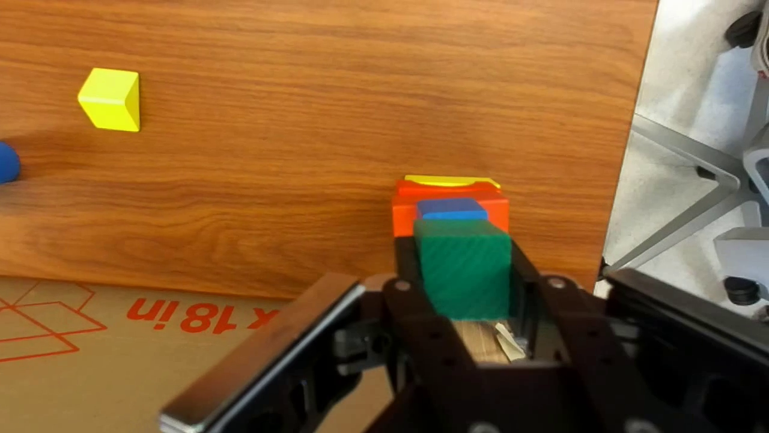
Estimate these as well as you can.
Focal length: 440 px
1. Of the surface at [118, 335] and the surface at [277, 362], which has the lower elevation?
The surface at [118, 335]
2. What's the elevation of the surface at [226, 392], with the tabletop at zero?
About 0.248 meters
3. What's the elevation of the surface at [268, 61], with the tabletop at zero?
About 0.000 meters
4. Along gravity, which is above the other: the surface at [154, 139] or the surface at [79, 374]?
The surface at [79, 374]
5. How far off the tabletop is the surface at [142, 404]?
About 0.082 meters
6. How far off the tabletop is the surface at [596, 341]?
About 0.236 meters
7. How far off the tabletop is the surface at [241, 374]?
About 0.242 meters
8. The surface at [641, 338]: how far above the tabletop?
About 0.211 meters
